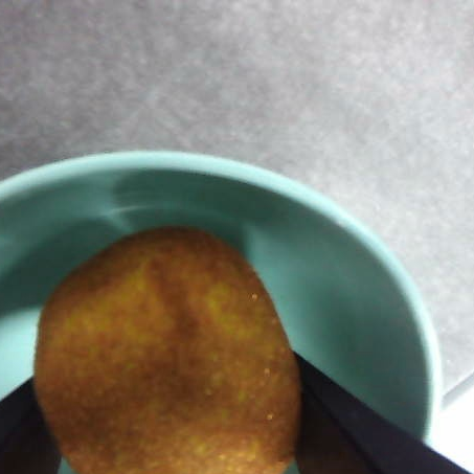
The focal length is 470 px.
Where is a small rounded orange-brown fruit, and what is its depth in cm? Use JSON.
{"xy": [167, 379], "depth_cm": 8.1}
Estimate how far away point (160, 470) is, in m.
0.08
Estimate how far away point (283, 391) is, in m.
0.09
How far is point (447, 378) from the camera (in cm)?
16.9
